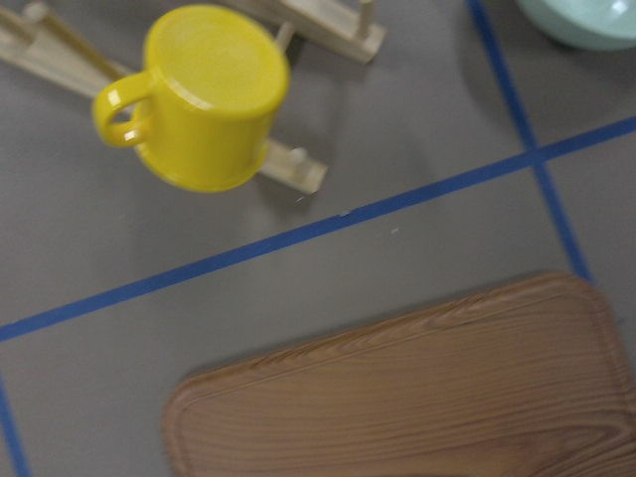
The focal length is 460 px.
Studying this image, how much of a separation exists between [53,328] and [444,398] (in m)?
0.267

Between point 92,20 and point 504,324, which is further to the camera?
point 92,20

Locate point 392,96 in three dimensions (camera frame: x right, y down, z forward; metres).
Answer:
(0.051, -0.099, 0.317)

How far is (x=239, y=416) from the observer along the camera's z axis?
29.6 centimetres

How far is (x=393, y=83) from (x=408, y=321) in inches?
6.36

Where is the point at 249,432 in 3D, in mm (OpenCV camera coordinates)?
(-44, 123, 296)

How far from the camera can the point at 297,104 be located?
0.318 m

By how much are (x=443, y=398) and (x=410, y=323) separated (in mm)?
51

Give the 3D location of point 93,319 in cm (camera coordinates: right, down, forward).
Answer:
(-15.3, 5.4, 31.6)

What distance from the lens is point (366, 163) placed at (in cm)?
31.6

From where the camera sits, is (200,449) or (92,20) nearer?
(200,449)

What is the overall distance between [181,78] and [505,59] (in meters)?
0.228

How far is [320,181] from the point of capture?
0.314 metres

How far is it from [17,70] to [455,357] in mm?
358

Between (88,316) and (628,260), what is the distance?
14.48 inches

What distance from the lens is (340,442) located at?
29.4 cm

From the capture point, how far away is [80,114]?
1.053 feet

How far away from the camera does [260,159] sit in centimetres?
24.8

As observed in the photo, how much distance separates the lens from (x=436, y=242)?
313mm

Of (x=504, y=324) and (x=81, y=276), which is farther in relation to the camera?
(x=81, y=276)

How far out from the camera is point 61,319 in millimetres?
316
